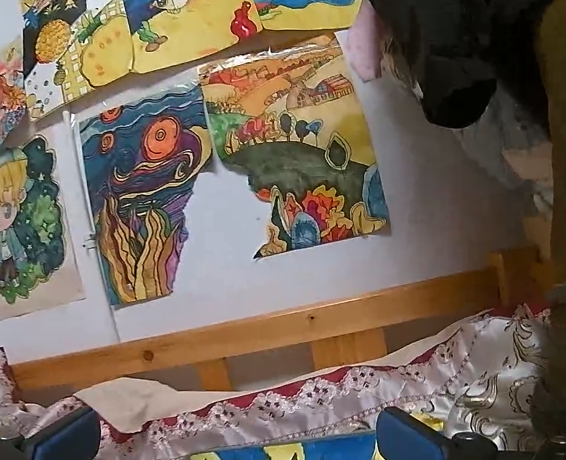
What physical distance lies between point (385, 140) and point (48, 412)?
2.355 ft

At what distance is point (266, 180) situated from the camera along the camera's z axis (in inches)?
29.02

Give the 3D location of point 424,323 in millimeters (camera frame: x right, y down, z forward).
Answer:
(227, 140, 643)

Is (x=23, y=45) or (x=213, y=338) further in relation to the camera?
(x=23, y=45)

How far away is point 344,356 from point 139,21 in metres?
0.732

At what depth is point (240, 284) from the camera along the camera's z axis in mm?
740

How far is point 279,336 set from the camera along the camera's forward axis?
0.665m

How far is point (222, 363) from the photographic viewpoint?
674 mm

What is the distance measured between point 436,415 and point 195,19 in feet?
2.509

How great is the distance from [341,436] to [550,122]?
42.0 centimetres

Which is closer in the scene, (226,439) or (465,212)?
(226,439)

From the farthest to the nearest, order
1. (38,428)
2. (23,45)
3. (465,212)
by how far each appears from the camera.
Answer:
(23,45)
(465,212)
(38,428)

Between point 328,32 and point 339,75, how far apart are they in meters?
0.089

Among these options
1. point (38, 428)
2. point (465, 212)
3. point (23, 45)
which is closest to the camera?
point (38, 428)

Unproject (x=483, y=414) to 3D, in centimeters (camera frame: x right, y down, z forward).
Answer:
(21.6, 18.1, 38.2)

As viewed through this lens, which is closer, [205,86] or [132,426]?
[132,426]

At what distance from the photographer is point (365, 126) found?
2.359 feet

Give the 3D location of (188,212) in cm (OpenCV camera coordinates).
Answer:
(-16.5, -3.4, 74.9)

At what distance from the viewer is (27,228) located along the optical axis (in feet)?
2.552

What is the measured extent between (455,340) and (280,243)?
333 millimetres

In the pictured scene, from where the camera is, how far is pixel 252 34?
718 millimetres

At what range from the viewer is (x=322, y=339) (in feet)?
2.160

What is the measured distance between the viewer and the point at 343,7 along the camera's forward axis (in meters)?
0.724
